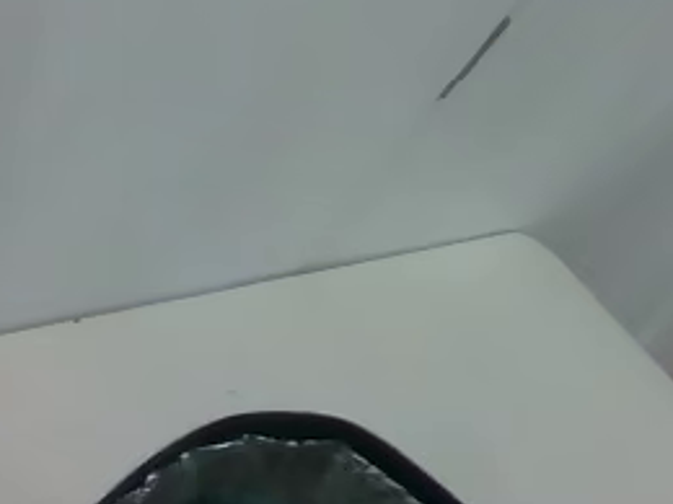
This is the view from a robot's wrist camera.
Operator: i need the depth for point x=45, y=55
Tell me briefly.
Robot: Estimated at 16.3 inches.
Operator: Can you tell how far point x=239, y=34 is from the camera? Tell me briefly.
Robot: I'd say 18.8 inches.
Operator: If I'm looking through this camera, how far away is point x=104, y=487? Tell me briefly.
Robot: Around 19.9 inches.
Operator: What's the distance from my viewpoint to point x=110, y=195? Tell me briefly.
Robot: About 19.8 inches.
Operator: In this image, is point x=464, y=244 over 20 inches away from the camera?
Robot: yes
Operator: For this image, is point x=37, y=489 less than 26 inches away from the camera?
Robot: yes
